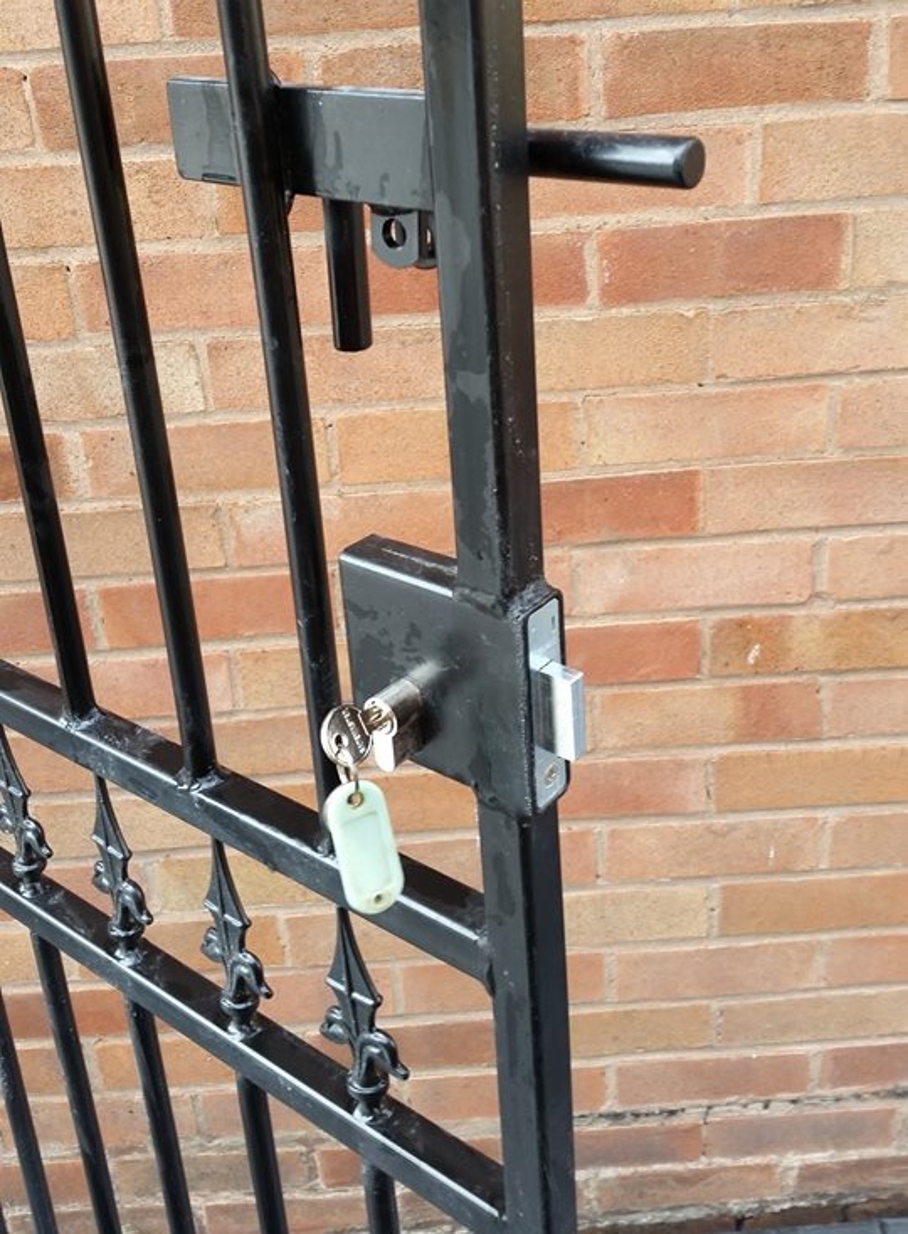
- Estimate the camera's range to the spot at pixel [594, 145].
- roughly 0.87m
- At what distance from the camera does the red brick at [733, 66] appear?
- roughly 1.51m
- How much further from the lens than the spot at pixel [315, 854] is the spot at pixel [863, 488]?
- roughly 0.58m
